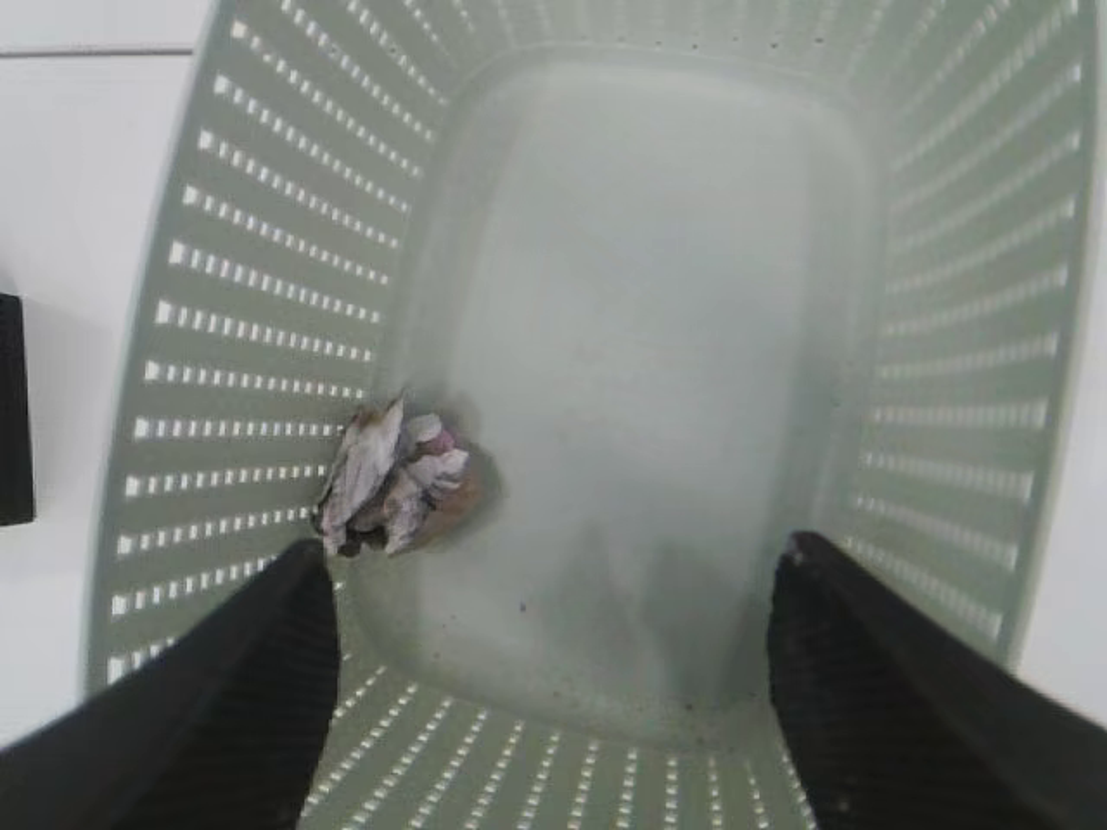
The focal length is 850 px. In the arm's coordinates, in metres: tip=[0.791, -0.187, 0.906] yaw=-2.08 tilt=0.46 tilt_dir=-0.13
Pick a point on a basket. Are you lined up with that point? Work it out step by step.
Basket: pixel (729, 267)
Going straight down, the gripper lands at: (615, 475)
Offset right in the picture ~ 0.031 m
Offset up in the picture ~ 0.056 m
Picture right, in the arm's axes = (cos(yaw), sin(yaw)) = (cos(-2.08), sin(-2.08)) = (-0.487, -0.873)
Picture up, in the arm's axes = (-sin(yaw), cos(yaw)) = (0.873, -0.487)
Move = offset right * picture right + offset up * picture up = 0.031 * (-0.487, -0.873) + 0.056 * (0.873, -0.487) = (0.034, -0.054) m
New position = tip + move = (0.791, -0.187) + (0.034, -0.054) = (0.825, -0.241) m
Distance to move = sqrt(0.034**2 + (-0.054)**2) = 0.064 m
Lined up (within 0.02 m)? 0.064 >= 0.02, so no
